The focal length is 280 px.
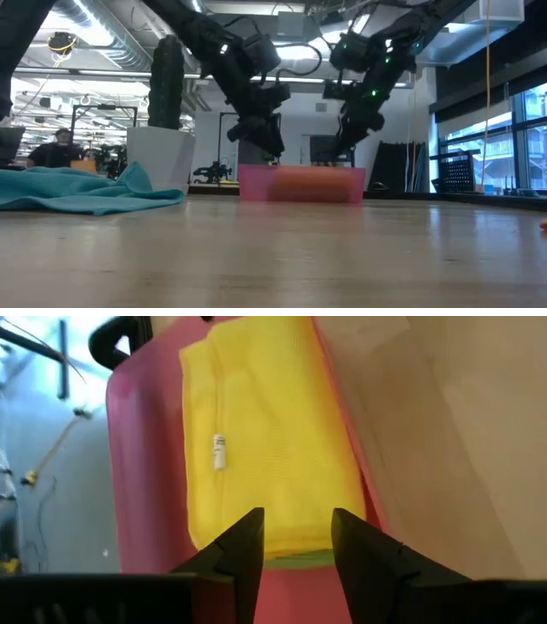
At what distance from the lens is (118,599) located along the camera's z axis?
0.114 feet

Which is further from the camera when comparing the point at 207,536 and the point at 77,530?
the point at 77,530

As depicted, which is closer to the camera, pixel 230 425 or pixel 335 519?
pixel 335 519

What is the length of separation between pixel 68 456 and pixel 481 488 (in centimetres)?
254.0

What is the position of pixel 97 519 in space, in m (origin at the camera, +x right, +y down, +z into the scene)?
(-1.157, 0.302, 1.781)

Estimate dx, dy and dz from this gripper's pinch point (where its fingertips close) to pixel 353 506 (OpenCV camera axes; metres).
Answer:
(0.029, -0.002, 0.029)

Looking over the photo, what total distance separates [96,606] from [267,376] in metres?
0.162

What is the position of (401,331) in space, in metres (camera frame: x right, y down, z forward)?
(0.089, -0.100, 0.195)

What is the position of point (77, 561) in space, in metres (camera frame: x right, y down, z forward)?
(-1.332, 0.598, 1.835)

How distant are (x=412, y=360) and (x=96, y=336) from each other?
13.44 inches

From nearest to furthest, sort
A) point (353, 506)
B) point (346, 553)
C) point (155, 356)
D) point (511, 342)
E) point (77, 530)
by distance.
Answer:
point (346, 553)
point (353, 506)
point (511, 342)
point (155, 356)
point (77, 530)

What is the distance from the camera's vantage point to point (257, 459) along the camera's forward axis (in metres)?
0.165

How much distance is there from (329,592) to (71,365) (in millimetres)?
2821

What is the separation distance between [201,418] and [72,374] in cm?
267.1

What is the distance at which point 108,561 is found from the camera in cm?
166.9

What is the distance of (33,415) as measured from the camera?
96.03 inches

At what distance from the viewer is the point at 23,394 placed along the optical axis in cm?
259.4

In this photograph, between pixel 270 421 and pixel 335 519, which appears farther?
pixel 270 421

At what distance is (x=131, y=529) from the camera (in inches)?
8.75

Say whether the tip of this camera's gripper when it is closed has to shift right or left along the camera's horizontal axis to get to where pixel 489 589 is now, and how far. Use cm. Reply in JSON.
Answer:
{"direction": "right", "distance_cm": 1.9}

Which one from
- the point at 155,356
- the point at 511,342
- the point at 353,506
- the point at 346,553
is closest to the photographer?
the point at 346,553

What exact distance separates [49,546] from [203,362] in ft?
8.330

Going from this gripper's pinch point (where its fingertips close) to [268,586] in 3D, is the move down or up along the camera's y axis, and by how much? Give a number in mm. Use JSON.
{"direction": "down", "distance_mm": 70}

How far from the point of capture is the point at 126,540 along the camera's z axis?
21.7cm

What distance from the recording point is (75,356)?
2.202m

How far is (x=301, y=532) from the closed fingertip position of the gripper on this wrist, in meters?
0.044

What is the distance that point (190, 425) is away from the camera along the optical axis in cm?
18.5
